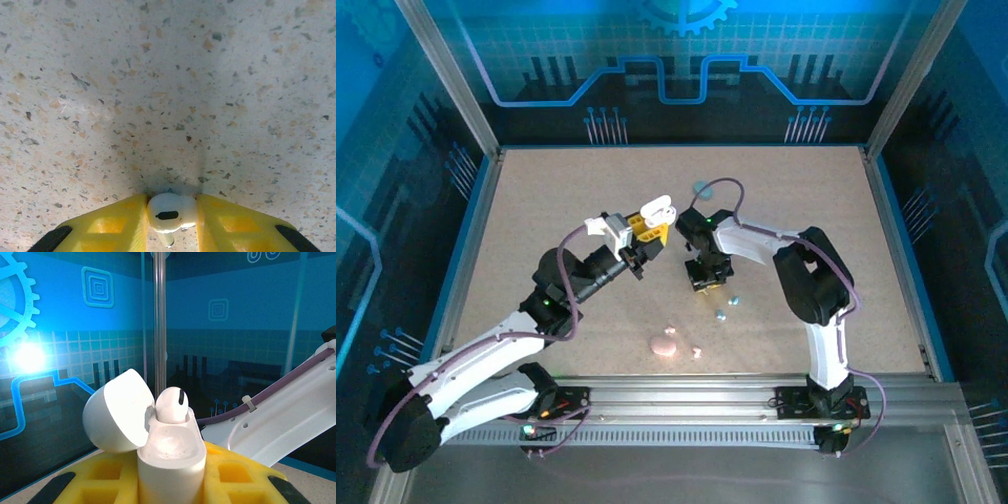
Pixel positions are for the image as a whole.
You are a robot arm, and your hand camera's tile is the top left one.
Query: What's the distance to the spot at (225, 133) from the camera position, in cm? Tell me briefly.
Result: From the lens, the spot at (225, 133) is about 7.4cm away.
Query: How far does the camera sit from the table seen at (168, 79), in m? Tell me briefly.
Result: The table seen at (168, 79) lies at roughly 0.066m from the camera.
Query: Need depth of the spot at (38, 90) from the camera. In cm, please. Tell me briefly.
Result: In camera coordinates, the spot at (38, 90) has a depth of 7.0cm.
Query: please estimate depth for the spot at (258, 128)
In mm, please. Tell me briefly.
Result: The camera sees the spot at (258, 128) at a depth of 72mm.
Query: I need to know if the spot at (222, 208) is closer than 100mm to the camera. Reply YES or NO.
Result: YES.
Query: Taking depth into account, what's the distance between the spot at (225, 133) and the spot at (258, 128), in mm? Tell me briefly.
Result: The spot at (225, 133) and the spot at (258, 128) sit about 12mm from each other.
